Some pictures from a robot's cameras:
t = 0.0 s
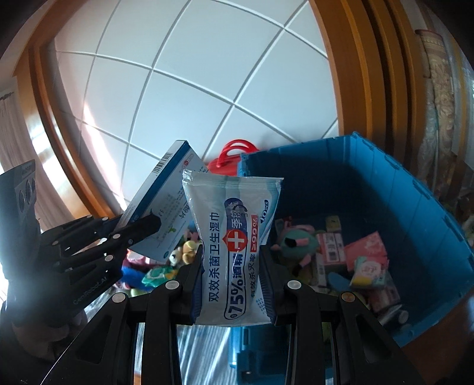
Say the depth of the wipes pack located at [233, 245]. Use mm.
103 millimeters.
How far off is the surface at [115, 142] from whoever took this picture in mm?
856 millimeters.
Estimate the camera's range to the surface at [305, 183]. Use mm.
605 millimeters.
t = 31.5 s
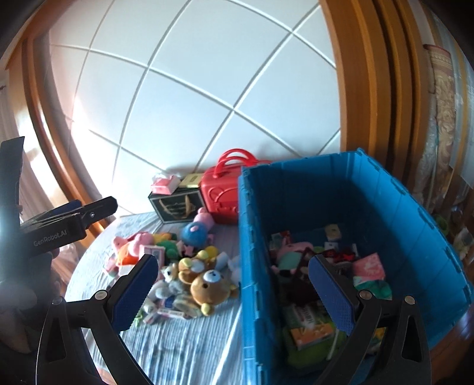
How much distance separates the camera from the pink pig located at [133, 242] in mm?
596 millimeters.
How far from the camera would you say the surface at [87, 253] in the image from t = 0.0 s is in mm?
103 millimeters.
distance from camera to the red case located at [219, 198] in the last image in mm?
702 millimeters.
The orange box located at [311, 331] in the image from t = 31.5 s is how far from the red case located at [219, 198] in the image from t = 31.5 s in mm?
548 millimeters.
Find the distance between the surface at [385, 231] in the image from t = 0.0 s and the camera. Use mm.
375 millimeters.
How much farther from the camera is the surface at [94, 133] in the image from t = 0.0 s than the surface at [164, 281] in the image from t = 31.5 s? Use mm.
254 millimeters.
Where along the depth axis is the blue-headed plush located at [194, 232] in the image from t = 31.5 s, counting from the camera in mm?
637 millimeters.
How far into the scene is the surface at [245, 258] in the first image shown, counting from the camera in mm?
104 millimeters.
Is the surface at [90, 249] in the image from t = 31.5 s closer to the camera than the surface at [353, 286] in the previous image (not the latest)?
No.
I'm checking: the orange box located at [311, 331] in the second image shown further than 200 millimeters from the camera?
Yes.
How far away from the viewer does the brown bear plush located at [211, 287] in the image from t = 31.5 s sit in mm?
471 millimeters.
